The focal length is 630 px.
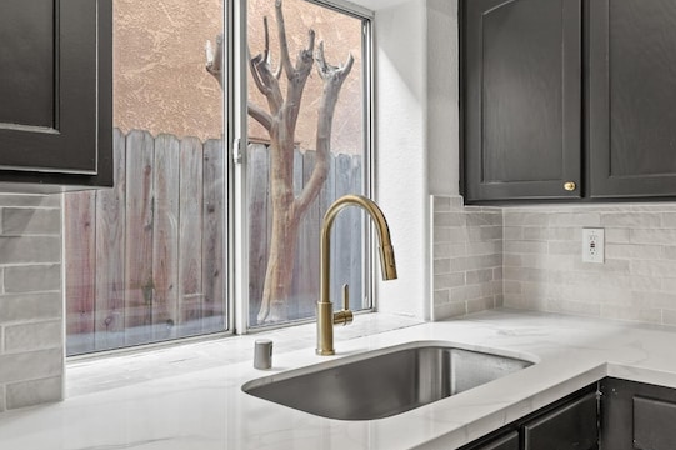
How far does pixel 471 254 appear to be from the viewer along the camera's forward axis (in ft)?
7.96

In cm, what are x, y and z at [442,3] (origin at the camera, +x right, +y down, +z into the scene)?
(39, -82, 231)

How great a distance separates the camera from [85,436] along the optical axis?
1.12m

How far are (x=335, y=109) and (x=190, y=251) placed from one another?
786mm

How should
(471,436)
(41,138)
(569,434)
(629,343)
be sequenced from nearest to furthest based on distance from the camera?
(41,138) → (471,436) → (569,434) → (629,343)

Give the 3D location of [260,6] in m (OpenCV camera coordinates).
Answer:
(-0.25, -0.70, 2.03)

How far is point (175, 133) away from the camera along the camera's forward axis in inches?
71.5

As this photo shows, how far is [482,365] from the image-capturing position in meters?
1.85

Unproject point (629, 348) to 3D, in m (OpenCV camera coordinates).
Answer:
(0.85, 0.36, 1.80)

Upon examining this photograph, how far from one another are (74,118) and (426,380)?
4.27 feet

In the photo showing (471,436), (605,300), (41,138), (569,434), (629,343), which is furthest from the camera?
(605,300)

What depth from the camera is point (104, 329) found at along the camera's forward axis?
1.69 meters

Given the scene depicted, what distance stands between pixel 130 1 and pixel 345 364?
1140mm

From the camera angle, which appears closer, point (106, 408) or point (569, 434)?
point (106, 408)

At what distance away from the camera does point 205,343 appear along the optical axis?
6.04 feet

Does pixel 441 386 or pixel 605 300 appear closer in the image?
pixel 441 386

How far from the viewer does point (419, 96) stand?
2.25 m

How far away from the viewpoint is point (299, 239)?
7.05 ft

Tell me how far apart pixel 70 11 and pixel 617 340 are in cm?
171

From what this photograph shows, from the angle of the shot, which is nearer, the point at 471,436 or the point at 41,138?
the point at 41,138

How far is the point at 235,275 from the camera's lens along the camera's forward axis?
6.40ft

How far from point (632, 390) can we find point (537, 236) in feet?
3.13

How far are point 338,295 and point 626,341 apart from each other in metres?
0.98
